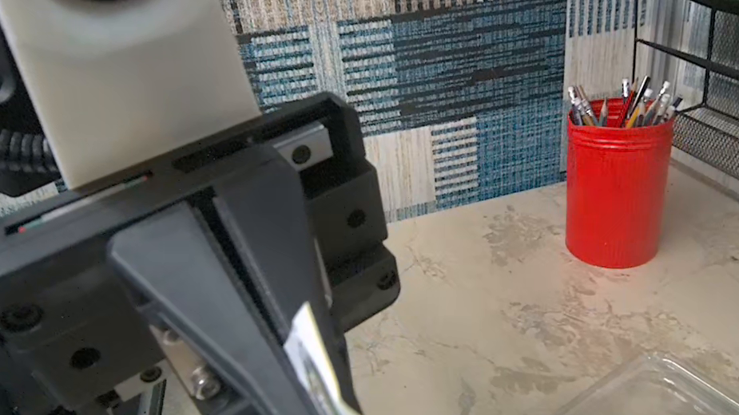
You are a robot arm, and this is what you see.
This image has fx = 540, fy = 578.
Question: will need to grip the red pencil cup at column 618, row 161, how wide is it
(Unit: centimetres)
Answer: ~10.2 cm

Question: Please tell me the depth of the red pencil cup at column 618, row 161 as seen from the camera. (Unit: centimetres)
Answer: ~55.7 cm

